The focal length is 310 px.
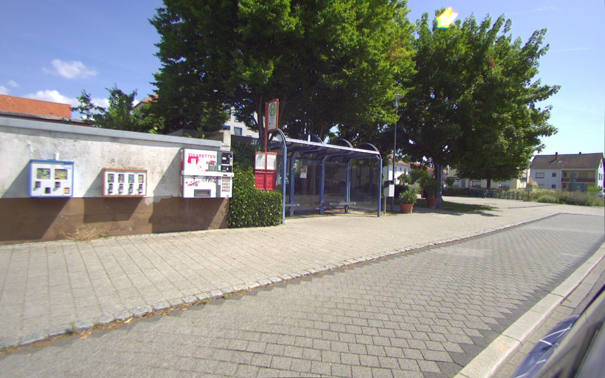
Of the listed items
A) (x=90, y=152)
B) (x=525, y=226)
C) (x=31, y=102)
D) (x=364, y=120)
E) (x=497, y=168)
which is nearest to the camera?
(x=90, y=152)

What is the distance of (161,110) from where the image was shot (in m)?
9.66

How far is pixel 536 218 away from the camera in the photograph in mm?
12663

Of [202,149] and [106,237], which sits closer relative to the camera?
[106,237]

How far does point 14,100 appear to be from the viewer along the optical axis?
38.9 metres

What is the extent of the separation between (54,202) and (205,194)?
2604mm

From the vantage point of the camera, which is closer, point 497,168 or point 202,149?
point 202,149

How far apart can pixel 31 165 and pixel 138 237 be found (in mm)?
1998

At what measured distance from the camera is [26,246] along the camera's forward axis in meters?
5.06

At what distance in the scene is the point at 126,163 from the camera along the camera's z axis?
6144 mm

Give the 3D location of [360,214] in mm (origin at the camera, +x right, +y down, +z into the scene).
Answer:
(2322, 1038, 11793)

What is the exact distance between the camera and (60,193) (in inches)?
209

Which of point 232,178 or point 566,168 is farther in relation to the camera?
point 566,168

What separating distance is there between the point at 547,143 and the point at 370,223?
1281 centimetres

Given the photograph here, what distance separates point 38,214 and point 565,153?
10147 cm

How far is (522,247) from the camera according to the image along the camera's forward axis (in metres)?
7.18

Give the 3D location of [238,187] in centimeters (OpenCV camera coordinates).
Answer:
(-147, 5, 767)

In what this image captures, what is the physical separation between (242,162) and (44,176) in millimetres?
4010

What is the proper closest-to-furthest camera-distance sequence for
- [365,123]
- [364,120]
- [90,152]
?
[90,152], [364,120], [365,123]

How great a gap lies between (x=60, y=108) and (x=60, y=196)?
4694cm

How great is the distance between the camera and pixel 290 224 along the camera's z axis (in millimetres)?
8413

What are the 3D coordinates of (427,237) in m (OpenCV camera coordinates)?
(3.14, 1.21, 7.63)

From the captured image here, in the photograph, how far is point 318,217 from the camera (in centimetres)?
998
